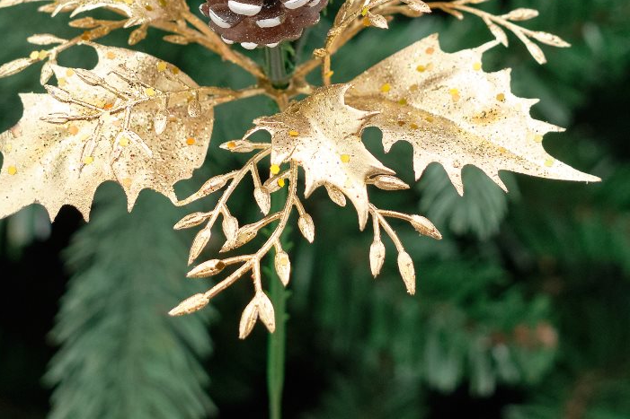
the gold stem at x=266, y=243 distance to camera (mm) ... 229
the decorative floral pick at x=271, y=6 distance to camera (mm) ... 238
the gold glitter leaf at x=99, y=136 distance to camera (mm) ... 239
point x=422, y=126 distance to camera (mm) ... 245
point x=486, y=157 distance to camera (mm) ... 238
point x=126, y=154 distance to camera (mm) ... 241
